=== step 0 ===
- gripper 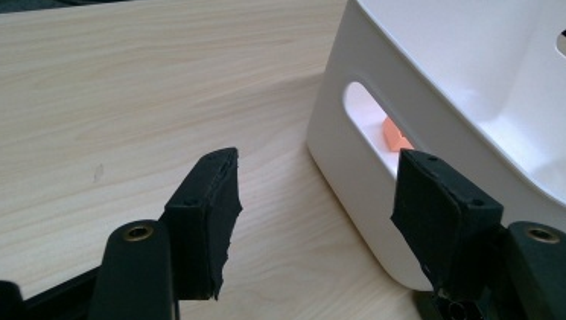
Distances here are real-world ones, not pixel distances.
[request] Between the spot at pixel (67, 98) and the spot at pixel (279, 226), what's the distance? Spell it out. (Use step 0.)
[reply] twenty-one centimetres
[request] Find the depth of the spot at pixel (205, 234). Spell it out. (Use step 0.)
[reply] eight centimetres
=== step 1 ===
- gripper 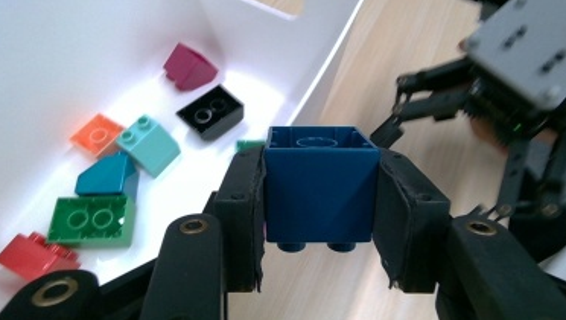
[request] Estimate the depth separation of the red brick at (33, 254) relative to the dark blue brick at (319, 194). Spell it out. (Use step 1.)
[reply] eleven centimetres
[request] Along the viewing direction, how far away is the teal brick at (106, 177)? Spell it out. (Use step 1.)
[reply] twenty-three centimetres
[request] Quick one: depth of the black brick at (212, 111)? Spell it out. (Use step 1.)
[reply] twenty-eight centimetres
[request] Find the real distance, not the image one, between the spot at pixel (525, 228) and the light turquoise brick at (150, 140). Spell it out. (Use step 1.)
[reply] thirty-eight centimetres
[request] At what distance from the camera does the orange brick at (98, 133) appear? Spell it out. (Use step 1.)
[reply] twenty-six centimetres
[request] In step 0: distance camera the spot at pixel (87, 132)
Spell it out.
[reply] twenty-seven centimetres
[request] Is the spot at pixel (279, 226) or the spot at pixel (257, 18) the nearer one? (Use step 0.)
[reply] the spot at pixel (279, 226)
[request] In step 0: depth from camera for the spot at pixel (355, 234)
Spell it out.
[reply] twenty-six centimetres
